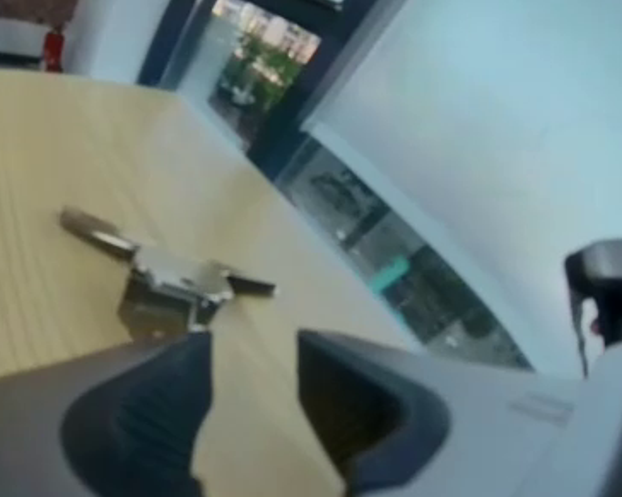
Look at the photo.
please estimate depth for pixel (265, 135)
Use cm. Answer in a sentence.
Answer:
Pixel (265, 135) has a depth from the camera of 70.0 cm.
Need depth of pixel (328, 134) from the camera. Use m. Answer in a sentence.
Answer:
Seen from the camera, pixel (328, 134) lies at a depth of 0.737 m.
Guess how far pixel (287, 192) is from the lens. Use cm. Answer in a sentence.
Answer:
The z-distance from the camera to pixel (287, 192) is 90.1 cm.
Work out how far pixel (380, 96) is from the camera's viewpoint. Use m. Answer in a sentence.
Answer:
Pixel (380, 96) lies at roughly 0.651 m from the camera.
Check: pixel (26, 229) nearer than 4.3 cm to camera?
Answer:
no
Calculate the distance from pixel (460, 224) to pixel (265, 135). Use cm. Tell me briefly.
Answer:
Straight-line distance, pixel (460, 224) to pixel (265, 135): 58.7 cm.
